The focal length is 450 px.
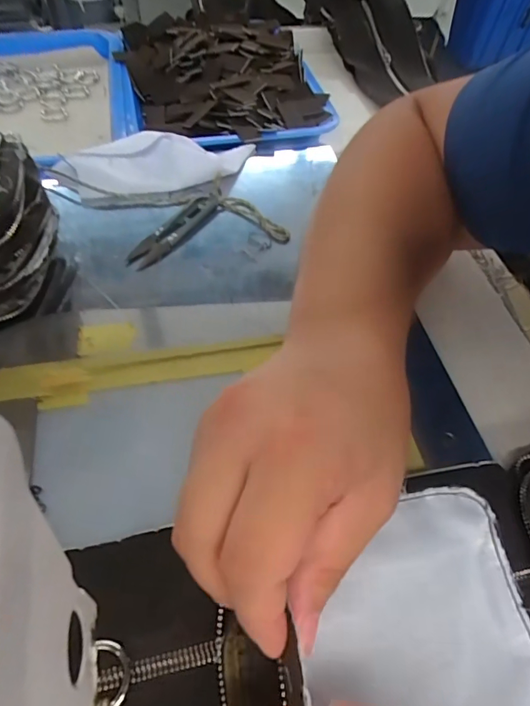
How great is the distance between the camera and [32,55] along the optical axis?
0.551 metres

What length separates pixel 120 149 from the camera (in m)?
0.416

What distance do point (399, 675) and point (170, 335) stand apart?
0.228m

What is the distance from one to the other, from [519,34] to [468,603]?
2.660 metres

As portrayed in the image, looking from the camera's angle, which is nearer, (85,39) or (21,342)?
(21,342)

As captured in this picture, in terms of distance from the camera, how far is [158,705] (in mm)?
204

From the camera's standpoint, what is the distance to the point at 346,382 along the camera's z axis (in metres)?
0.176

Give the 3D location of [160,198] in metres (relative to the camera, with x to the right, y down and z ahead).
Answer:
(-0.094, -0.139, 0.403)

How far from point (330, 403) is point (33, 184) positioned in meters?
0.290

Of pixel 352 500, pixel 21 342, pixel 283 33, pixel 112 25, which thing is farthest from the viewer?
pixel 112 25

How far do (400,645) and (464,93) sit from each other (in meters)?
0.322

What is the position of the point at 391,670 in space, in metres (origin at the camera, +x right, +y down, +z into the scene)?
(0.051, 0.129, 0.190)

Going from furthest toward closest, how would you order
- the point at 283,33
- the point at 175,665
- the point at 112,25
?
the point at 112,25 → the point at 283,33 → the point at 175,665

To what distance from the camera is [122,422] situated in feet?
0.925

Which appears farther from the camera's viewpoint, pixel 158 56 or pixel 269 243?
pixel 158 56

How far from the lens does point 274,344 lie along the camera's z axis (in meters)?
0.321

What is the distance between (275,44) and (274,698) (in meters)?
0.649

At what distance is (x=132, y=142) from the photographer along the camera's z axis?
417 millimetres

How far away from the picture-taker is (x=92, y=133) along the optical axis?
0.489m

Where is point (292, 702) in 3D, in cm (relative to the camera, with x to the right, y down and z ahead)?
(0.9, 11.6, 15.5)

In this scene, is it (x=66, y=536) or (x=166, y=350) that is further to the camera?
(x=166, y=350)

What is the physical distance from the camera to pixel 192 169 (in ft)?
1.353

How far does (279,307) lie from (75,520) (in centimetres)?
19.3
